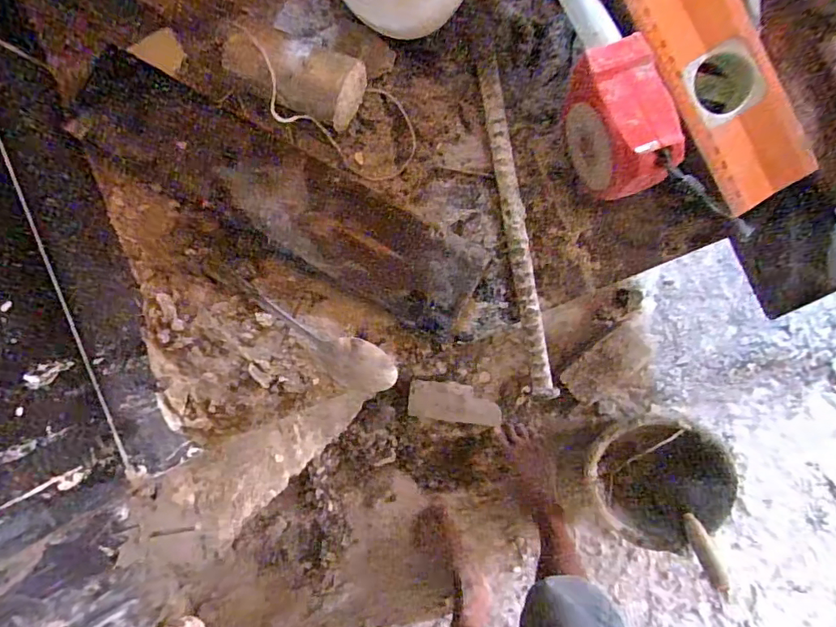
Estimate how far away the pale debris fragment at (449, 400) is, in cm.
109.9
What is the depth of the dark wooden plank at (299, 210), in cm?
35.8
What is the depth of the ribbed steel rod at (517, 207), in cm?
35.3
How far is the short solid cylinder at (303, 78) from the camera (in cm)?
34.2
